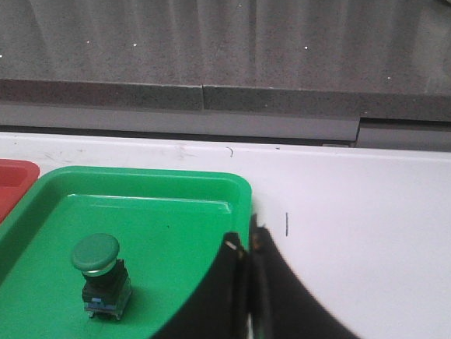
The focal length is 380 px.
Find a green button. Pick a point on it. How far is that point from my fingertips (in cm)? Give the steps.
Where the fingertips would meet: at (250, 260), depth ≈ 11.7 cm
Green button: at (96, 252), depth ≈ 31.1 cm
Ahead = object depth - fingertip depth = 31.1 - 11.7 = 19.4 cm
Right of the fingertips ≈ -11.9 cm
Down from the fingertips ≈ 4.6 cm
Straight-line distance = √(ahead² + right² + down²) = √(19.4² + (-11.9)² + 4.6²) = 23.2 cm
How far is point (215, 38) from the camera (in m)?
0.700
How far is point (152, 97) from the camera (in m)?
0.551
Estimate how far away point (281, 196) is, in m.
0.487
